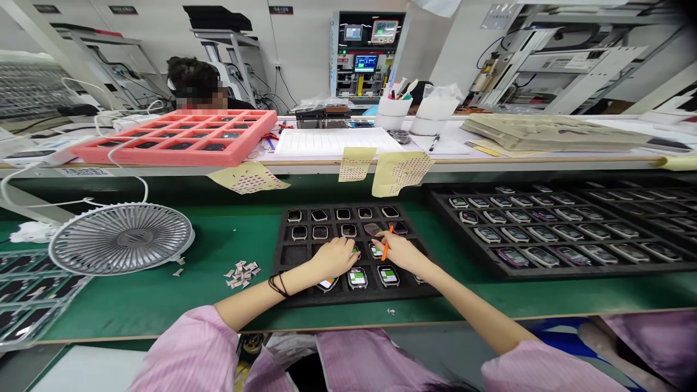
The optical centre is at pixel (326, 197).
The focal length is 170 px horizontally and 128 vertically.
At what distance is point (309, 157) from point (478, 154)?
0.388 metres

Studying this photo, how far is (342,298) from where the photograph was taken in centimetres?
31.9

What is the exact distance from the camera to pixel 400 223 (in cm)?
48.0

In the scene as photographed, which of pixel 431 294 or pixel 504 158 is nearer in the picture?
pixel 431 294

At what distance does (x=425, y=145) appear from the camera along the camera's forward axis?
0.436 metres

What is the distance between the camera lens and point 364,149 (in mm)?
343

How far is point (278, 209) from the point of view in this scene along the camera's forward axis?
527 mm

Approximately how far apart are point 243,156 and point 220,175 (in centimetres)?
8.9

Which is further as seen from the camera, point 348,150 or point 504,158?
point 504,158

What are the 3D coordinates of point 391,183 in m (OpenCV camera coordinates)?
(0.166, -0.047, 0.443)

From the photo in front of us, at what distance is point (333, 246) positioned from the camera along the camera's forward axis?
35.8cm

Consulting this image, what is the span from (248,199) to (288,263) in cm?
40.0

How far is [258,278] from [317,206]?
0.931 ft

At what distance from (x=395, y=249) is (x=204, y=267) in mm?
433

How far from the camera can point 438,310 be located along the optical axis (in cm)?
32.7

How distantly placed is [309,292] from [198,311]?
0.176 meters

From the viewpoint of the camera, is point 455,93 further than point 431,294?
Yes

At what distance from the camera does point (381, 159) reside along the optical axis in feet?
1.222

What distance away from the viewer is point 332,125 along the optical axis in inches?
24.49

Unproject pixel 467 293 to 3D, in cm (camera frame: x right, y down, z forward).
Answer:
(22.3, 20.1, 27.3)

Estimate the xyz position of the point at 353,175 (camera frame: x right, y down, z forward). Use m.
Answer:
(0.065, -0.068, 0.414)
